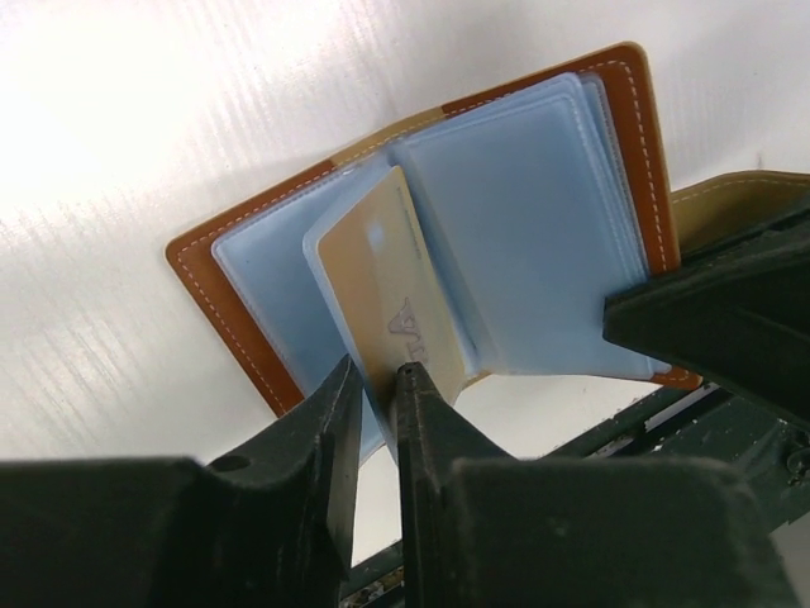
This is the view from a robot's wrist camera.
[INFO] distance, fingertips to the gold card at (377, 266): 0.033 m
